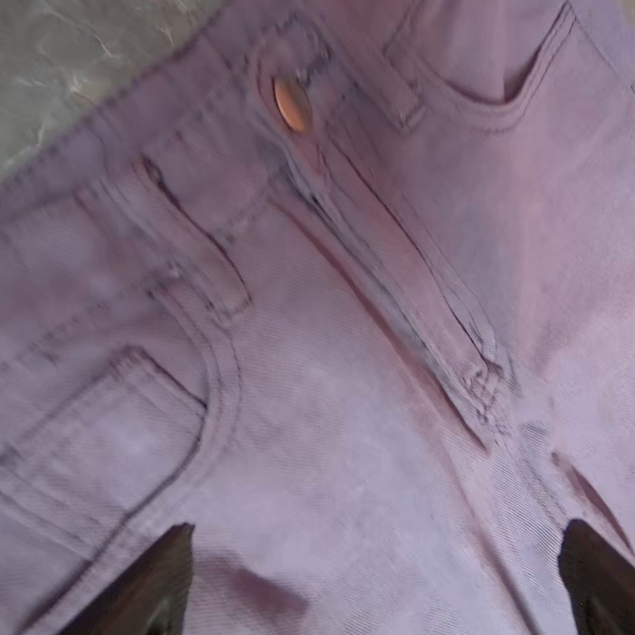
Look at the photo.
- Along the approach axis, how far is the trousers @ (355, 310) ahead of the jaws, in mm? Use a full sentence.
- The fingertips would draw level with the trousers after a forward move of 97 millimetres.
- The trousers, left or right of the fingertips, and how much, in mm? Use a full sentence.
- The horizontal offset in the image from the tool tip to the trousers is 10 millimetres left.
